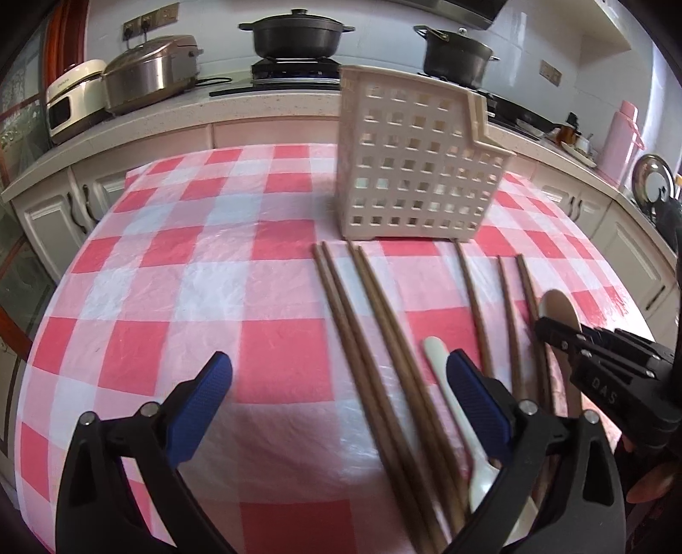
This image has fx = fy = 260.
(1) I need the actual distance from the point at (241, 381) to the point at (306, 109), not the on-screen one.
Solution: Roughly 15.6 inches in a straight line.
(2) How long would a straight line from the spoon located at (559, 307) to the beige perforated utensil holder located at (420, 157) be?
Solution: About 6.7 inches.
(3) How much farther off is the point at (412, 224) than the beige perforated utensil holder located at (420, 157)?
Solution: About 2.0 inches.
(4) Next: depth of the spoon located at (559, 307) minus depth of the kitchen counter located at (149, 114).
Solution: Looks like -5.5 inches.
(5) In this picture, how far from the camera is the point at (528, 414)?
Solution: Around 2.4 inches.
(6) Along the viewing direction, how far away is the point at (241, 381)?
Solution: 5.4 inches.
